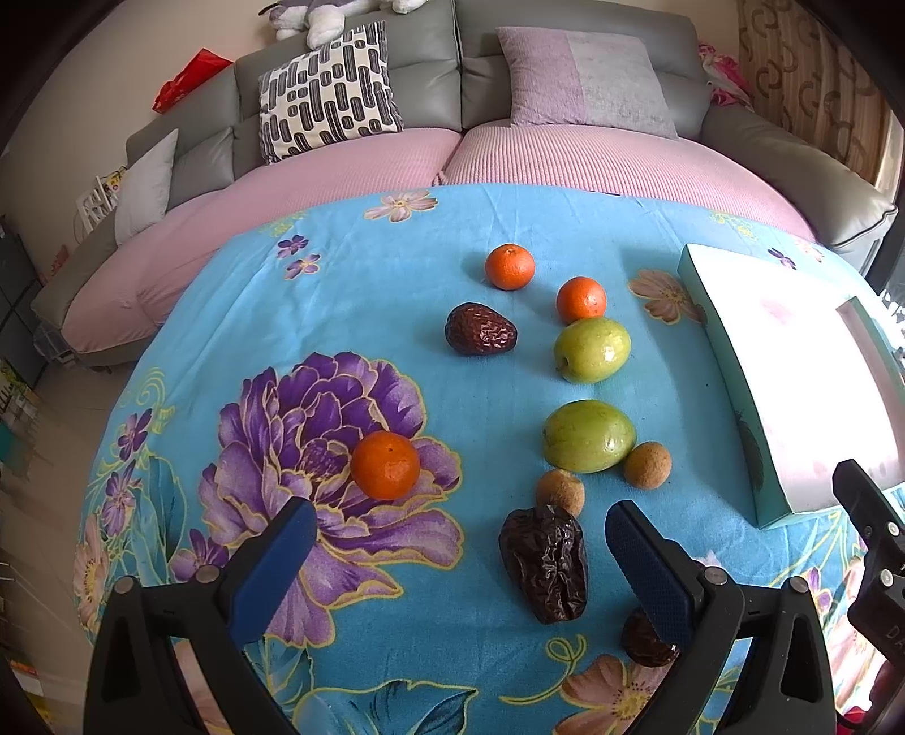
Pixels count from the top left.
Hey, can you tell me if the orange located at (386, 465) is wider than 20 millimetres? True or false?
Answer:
True
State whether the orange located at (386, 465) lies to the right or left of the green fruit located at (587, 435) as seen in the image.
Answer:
left
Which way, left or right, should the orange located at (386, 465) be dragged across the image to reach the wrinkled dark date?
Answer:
right
